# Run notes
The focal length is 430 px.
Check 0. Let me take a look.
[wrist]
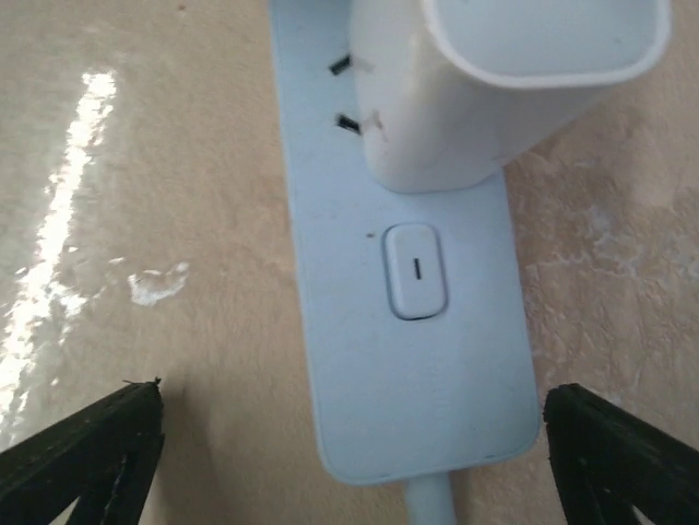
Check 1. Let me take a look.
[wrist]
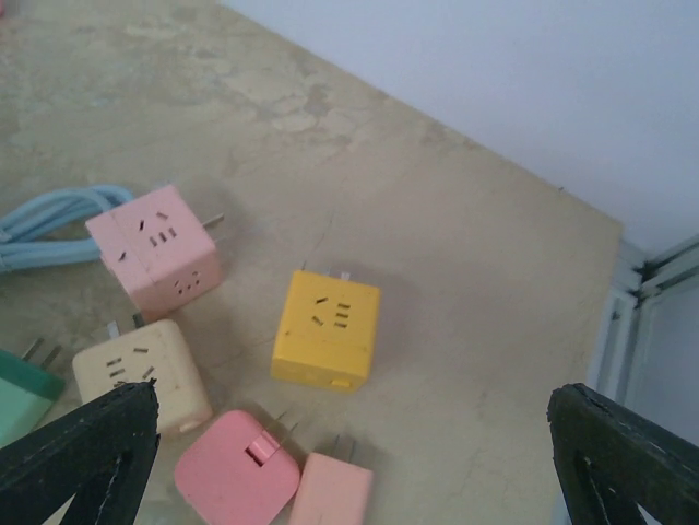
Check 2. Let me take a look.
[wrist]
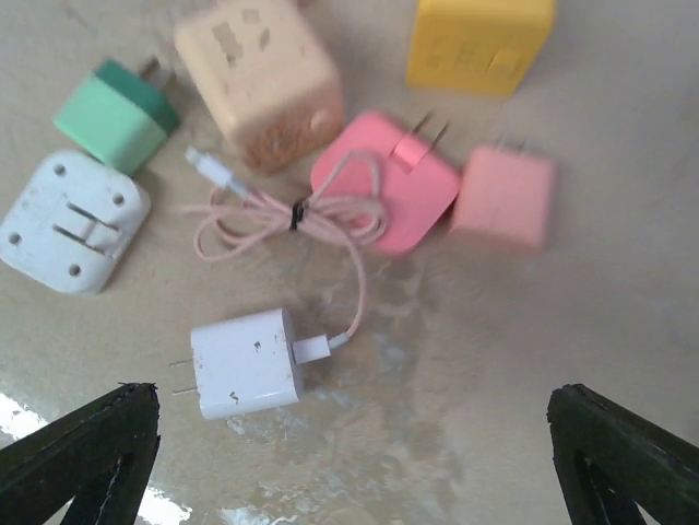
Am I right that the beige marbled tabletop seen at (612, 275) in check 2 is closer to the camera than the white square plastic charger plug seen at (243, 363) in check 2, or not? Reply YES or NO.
NO.
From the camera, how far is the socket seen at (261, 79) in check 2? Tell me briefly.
Maybe 17.8 centimeters.
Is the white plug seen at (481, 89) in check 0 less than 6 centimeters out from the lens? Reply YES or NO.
YES.
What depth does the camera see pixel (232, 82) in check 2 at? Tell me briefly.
About 17.8 centimeters.
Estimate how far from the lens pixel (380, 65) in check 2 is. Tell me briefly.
Around 24.3 centimeters.
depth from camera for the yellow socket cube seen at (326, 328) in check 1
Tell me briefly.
Close to 26.1 centimeters.
